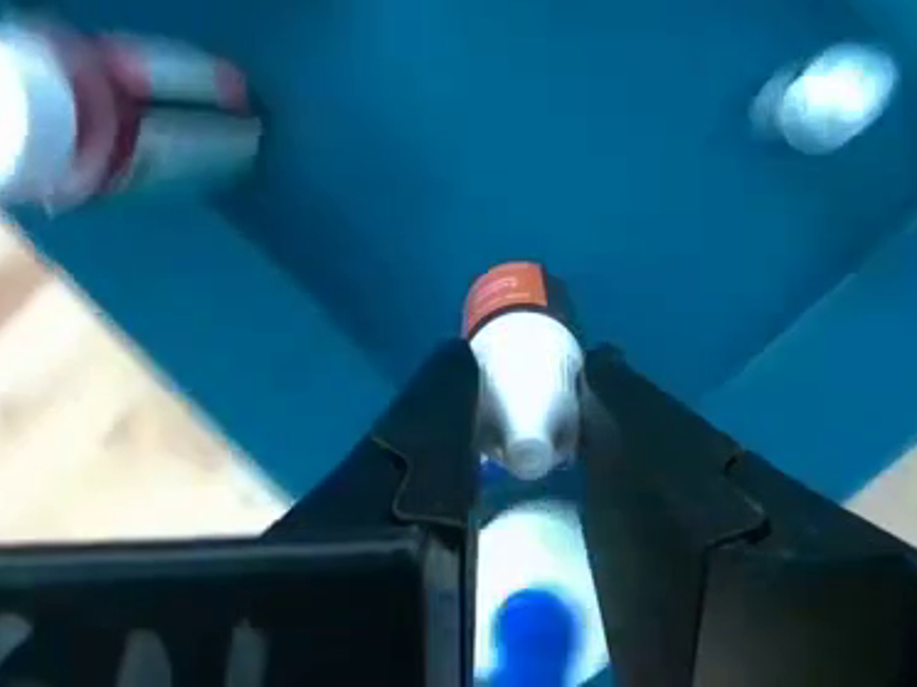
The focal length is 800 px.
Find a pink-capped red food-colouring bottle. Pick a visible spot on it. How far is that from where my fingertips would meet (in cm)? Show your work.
Where the fingertips would meet: at (548, 390), depth ~ 11.0 cm
Pink-capped red food-colouring bottle: at (65, 119), depth ~ 14.3 cm
Forward = object depth - fingertip depth = 14.3 - 11.0 = 3.3 cm
Right of the fingertips ~ -8.4 cm
Down from the fingertips ~ -4.3 cm
Distance = sqrt(forward**2 + right**2 + down**2) = sqrt(3.3**2 + (-8.4)**2 + (-4.3)**2) = 10.0 cm
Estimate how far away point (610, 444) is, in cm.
8.3
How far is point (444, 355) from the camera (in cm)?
10.0
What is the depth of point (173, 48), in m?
0.225
